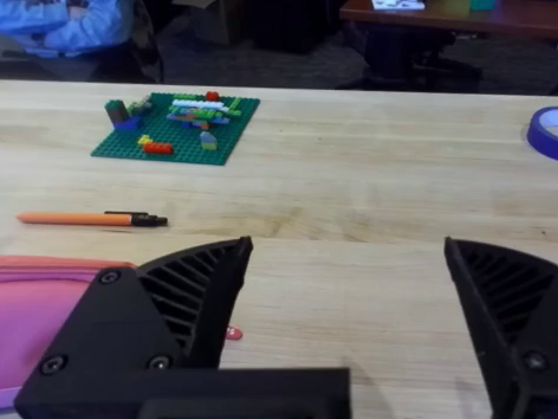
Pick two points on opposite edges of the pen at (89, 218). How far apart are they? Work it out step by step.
Real size ≈ 14.4 cm
Edge pixels: (18, 218), (167, 218)
Apparent size = 167 - 18 = 149 px
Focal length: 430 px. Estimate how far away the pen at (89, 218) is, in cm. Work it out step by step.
Depth = focal length * real size / apparent size = 430 * 14.4 / 149 = 41.6 cm
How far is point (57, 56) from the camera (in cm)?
146.5
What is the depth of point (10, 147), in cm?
52.0
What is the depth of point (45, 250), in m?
0.392
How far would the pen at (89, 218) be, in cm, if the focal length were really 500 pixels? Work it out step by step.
Depth = focal length * real size / apparent size = 500 * 14.4 / 149 = 48.3 cm
